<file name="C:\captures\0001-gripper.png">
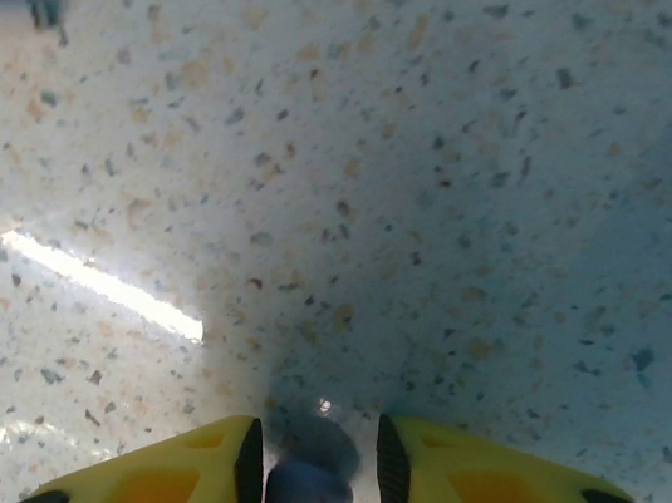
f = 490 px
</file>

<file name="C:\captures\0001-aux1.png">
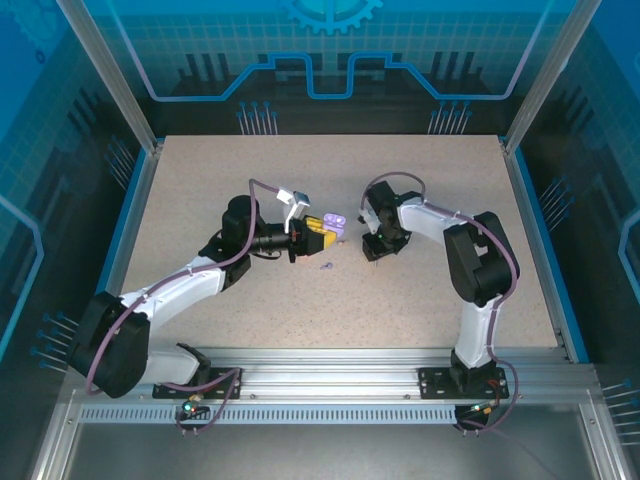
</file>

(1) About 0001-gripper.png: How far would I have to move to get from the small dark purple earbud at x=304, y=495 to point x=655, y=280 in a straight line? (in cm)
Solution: 7.0
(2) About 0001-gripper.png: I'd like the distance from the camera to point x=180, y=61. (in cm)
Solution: 7.6
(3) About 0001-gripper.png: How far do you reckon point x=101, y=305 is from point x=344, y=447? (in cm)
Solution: 5.4
